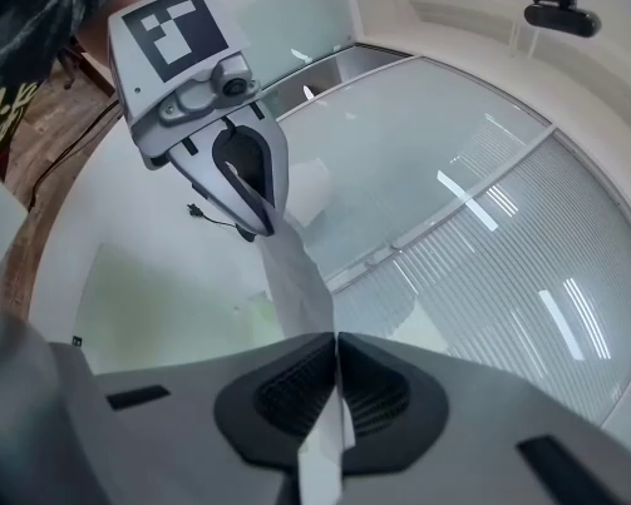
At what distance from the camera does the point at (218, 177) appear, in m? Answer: Around 0.125 m
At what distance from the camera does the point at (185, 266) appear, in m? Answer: Around 0.287 m
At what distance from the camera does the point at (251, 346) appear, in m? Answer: Around 0.328 m
